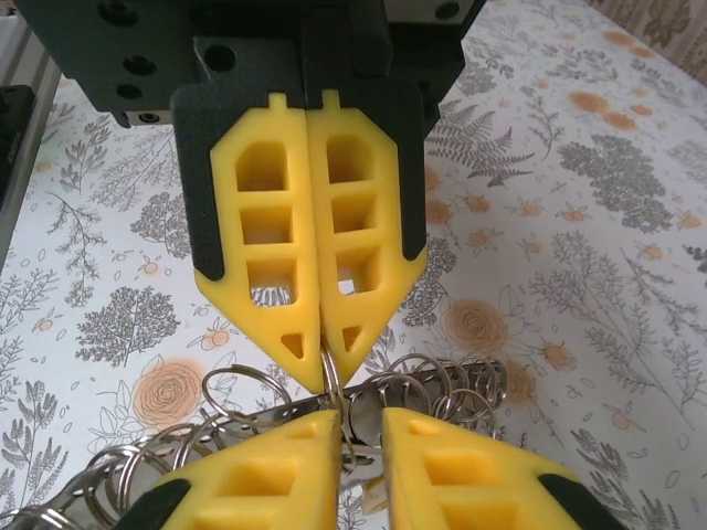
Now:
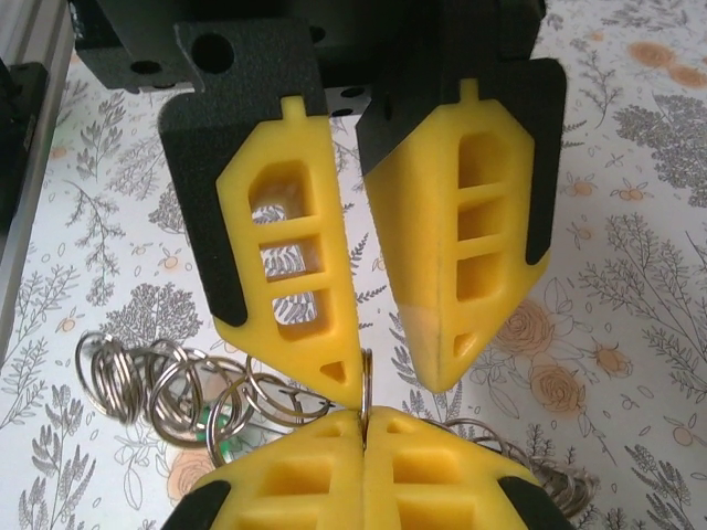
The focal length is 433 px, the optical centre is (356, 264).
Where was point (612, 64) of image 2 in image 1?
[556, 108]
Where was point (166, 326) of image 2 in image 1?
[144, 325]
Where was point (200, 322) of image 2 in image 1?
[178, 323]
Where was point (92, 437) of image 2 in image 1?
[65, 430]
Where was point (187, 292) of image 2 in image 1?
[166, 294]
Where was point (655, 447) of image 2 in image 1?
[597, 431]
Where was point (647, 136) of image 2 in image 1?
[586, 168]
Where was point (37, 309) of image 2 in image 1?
[13, 310]
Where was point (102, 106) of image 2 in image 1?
[88, 127]
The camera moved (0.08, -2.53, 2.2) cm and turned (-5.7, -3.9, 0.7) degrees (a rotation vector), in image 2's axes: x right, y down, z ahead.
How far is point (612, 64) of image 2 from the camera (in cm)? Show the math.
Match in image 1: (556, 108)
Lens distortion: small
Corrected for the turn = (556, 108) rotated by (5.7, 3.9, -0.7) degrees = (600, 48)
Disparity in y = 48 − 64 = -16 px
Pixels from centre = 48 − 264 = -216 px
Depth = (focal length × move down − pixels from centre × move ahead) ÷ disparity = (433 × (-2.53) − (-216) × 2.2) ÷ (-16) = (-1095.49 − (-475.2)) ÷ (-16) = -620.29 ÷ (-16) = 38.8 cm
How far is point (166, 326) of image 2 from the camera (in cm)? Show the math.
Match in image 1: (144, 325)
Lens distortion: small
Corrected for the turn = (144, 325) rotated by (5.7, 3.9, -0.7) degrees = (182, 283)
Disparity in y = 283 − 326 = -43 px
Pixels from centre = 283 − 264 = 19 px
Depth = (focal length × move down − pixels from centre × move ahead) ÷ disparity = (433 × (-2.53) − 19 × 2.2) ÷ (-43) = (-1095.49 − 41.8) ÷ (-43) = -1137.29 ÷ (-43) = 26.4 cm
